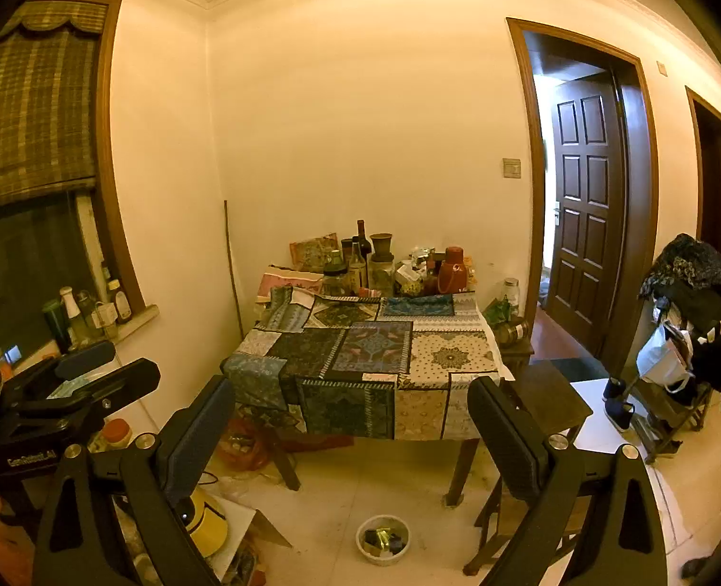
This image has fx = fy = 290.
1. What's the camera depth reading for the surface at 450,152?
109.9 cm
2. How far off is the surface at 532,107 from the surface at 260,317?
143.8 cm
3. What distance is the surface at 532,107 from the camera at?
91.9 cm
